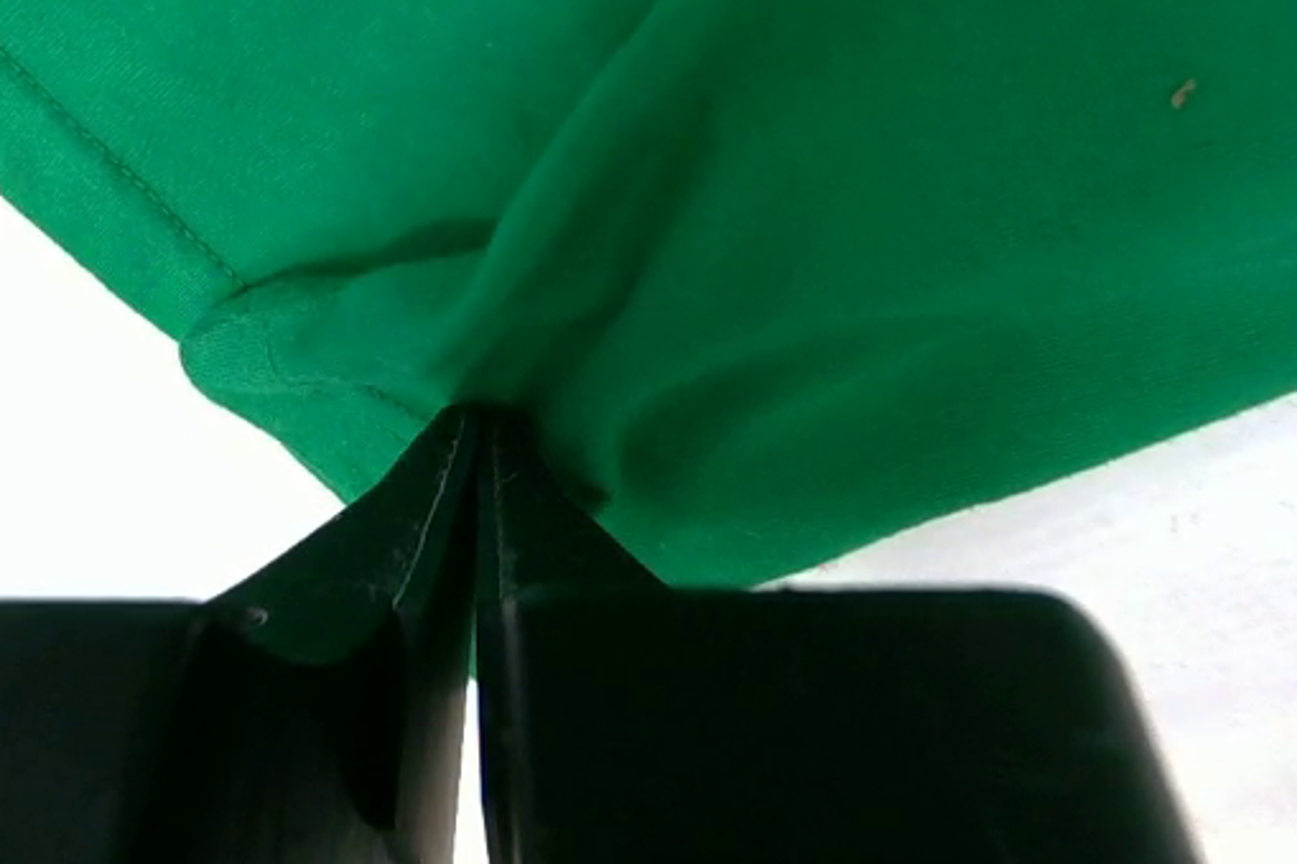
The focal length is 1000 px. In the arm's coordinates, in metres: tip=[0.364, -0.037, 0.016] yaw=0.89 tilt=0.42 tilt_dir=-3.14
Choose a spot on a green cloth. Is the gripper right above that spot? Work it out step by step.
Green cloth: pixel (801, 93)
Spot straight below the gripper: (484, 427)
Error right in the image ≈ 0.039 m
Error up in the image ≈ 0.056 m
Image right, in the arm's axes = (cos(yaw), sin(yaw)) = (cos(0.89), sin(0.89)) = (0.629, 0.777)
Image up, in the arm's axes = (-sin(yaw), cos(yaw)) = (-0.777, 0.629)
Move = error right × image right + error up × image up = 0.039 × (0.629, 0.777) + 0.056 × (-0.777, 0.629) = (-0.019, 0.066) m
Goal = tip + move = (0.364, -0.037) + (-0.019, 0.066) = (0.345, 0.029) m
Distance to move = √((-0.019)² + 0.066²) = 0.069 m
Lined up (within 0.02 m)? 0.069 ≥ 0.02, so no
